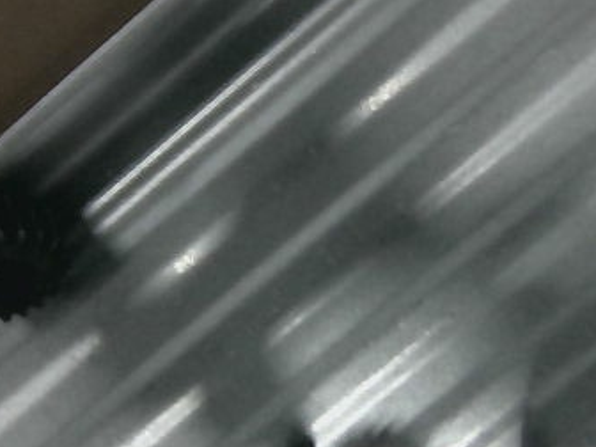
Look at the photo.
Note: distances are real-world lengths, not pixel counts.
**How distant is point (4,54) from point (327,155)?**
It comes to 2.4 inches.

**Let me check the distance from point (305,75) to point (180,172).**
The distance is about 1.1 inches.

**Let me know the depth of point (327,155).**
About 5.7 inches from the camera.

